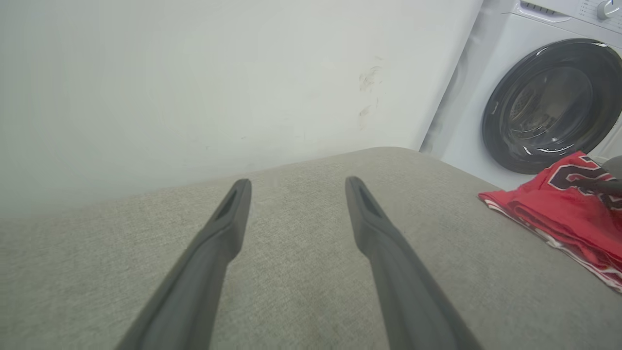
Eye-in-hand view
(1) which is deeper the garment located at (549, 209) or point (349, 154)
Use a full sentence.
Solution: Measured from the camera, the farther of the garment located at (549, 209) and point (349, 154) is point (349, 154).
